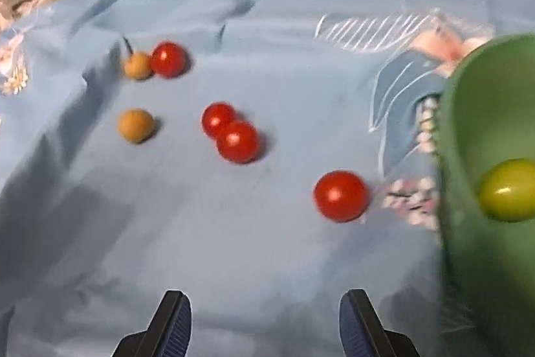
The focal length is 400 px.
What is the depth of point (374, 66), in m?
0.285
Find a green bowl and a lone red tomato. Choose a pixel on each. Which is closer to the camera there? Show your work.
Green bowl: pixel (465, 245), depth ≈ 14.3 cm
Lone red tomato: pixel (340, 195), depth ≈ 21.0 cm
Depths: 14.3 < 21.0
Answer: green bowl
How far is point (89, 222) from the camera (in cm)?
25.3
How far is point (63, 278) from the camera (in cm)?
22.7
